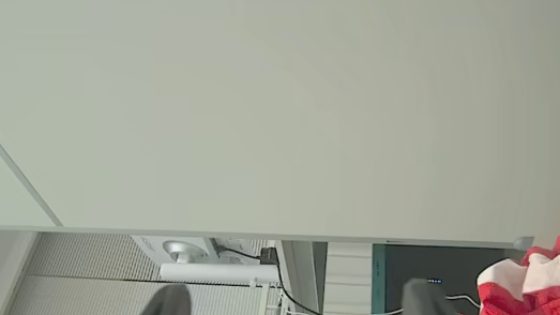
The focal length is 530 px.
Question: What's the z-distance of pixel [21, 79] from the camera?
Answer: about 901 millimetres

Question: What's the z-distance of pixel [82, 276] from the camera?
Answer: about 2603 millimetres

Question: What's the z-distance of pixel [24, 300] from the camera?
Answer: about 2576 millimetres

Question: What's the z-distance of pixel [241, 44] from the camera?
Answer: about 798 millimetres

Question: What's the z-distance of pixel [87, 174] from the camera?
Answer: about 1079 millimetres

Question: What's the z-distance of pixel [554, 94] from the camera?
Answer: about 779 millimetres

